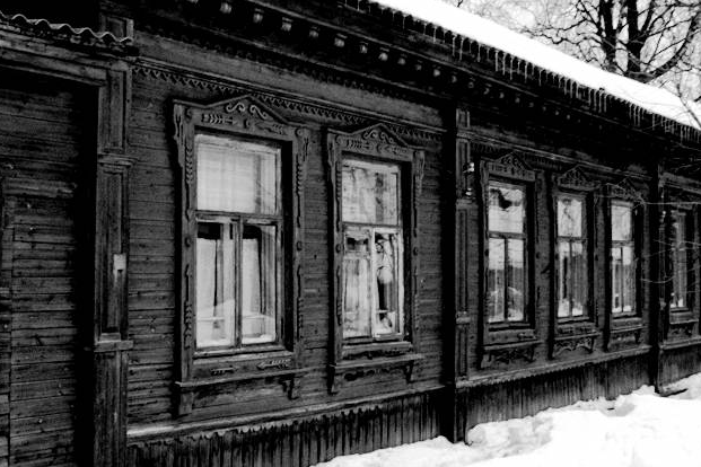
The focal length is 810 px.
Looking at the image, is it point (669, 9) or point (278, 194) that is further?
point (669, 9)

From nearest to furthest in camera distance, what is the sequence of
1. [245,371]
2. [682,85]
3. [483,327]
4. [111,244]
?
[111,244]
[245,371]
[483,327]
[682,85]

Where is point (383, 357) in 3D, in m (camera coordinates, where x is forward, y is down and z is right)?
(7.98, 1.20, 0.31)

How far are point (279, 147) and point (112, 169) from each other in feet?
6.36

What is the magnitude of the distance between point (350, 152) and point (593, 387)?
6106 mm

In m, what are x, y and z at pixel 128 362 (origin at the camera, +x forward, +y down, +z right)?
(5.41, 0.88, -1.51)

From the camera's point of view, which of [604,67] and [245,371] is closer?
[245,371]

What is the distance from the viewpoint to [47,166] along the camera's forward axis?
5062 millimetres

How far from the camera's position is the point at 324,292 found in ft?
23.9

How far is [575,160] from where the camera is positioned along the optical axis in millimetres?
11378

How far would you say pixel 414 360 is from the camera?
830cm

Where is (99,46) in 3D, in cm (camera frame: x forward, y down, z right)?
(501, -119, -159)

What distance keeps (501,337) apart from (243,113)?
4708mm

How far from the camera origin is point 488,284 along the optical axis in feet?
31.7

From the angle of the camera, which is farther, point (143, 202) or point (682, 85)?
point (682, 85)

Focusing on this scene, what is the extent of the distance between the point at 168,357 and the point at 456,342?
3.85 m

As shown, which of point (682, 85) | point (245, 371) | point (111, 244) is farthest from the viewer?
point (682, 85)

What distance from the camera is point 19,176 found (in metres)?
4.90

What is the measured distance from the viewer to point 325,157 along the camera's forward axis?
7328 millimetres

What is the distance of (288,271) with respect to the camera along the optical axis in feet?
22.7

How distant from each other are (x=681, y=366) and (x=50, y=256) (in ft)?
40.0

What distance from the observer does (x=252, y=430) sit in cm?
651

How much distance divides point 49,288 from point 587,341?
8410 millimetres
